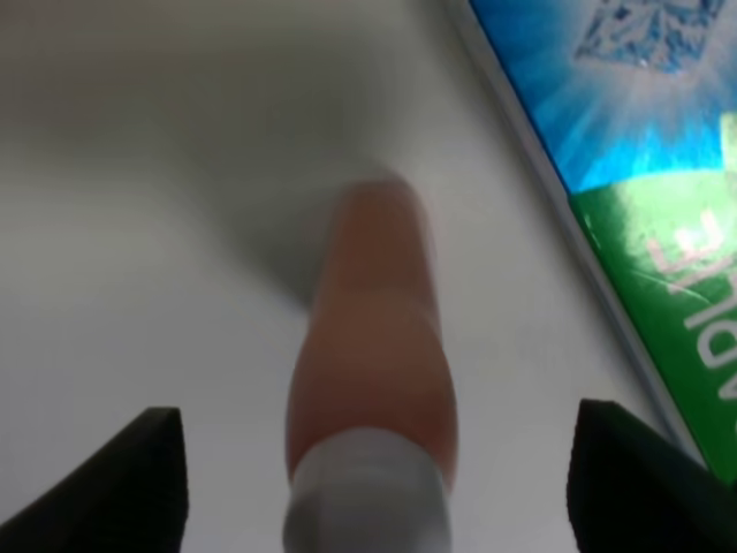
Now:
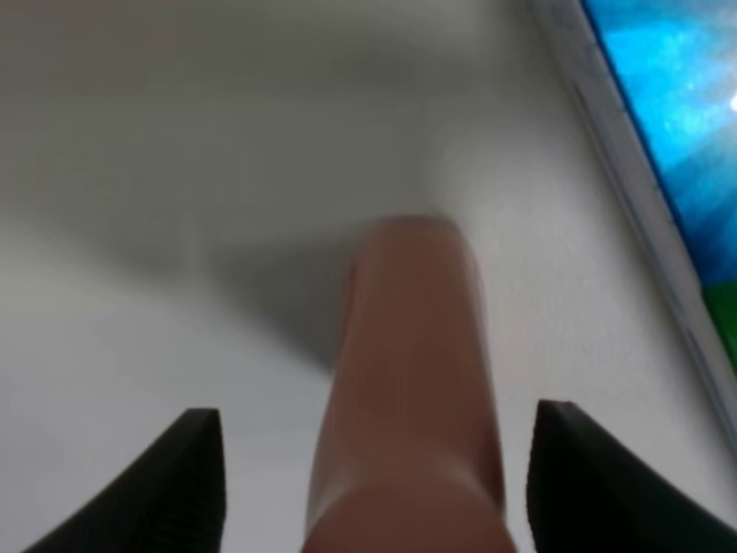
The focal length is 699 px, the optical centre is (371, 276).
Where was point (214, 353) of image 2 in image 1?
[228, 316]
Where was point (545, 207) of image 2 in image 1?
[477, 193]
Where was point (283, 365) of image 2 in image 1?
[282, 326]
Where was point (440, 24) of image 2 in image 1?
[395, 59]
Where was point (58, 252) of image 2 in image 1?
[111, 234]
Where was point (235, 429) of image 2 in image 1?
[243, 382]
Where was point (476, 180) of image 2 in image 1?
[425, 172]
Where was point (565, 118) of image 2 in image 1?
[487, 125]
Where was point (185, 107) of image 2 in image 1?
[213, 120]
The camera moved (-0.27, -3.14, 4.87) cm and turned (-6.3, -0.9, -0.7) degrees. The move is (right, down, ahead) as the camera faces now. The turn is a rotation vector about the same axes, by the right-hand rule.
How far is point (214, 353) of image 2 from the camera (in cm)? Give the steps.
Same point in image 1: (228, 316)
Lens distortion: small
Without the rotation = (228, 316) rotated by (6.3, 0.9, 0.7) degrees = (239, 237)
Shift in y = 237 - 353 = -116 px
Pixels from centre = 237 - 276 = -39 px
Depth = (focal length × move down - pixels from centre × move ahead) / shift = (699 × (-3.14) - (-39) × 4.87) / (-116) = (-2194.86 - (-189.93)) / (-116) = -2004.93 / (-116) = 17.3 cm
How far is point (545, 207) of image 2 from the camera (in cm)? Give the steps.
Same point in image 1: (477, 193)
Lens distortion: small
Without the rotation = (477, 193) rotated by (6.3, 0.9, 0.7) degrees = (492, 115)
Shift in y = 115 - 207 = -92 px
Pixels from centre = 115 - 276 = -161 px
Depth = (focal length × move down - pixels from centre × move ahead) / shift = (699 × (-3.14) - (-161) × 4.87) / (-92) = (-2194.86 - (-784.07)) / (-92) = -1410.79 / (-92) = 15.3 cm
